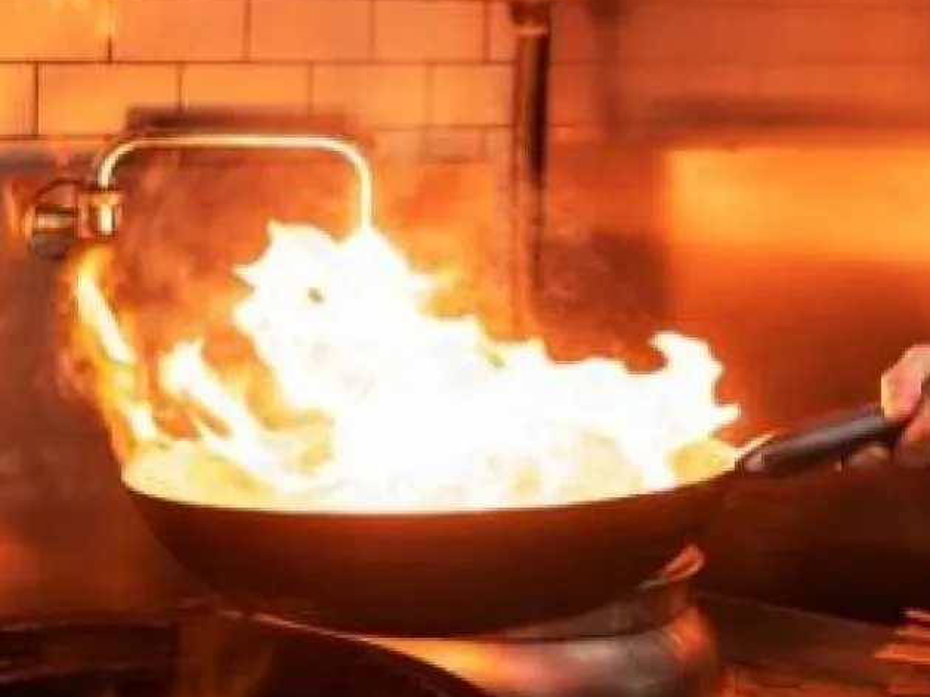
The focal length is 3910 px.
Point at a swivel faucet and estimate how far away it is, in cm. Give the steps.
Pixel: (108, 197)
Endpoints: (24, 212), (358, 147)
Apparent span = √((358 − 24)² + (212 − 147)²) = 340 px
True span ≈ 21.2 cm
Depth = focal length × true span / apparent span = 3910 × 21.2 / 340 = 243.8 cm
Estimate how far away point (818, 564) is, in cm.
273.1
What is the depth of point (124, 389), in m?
2.52
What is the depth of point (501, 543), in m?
2.14
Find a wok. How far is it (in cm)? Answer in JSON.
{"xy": [476, 542], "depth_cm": 213.0}
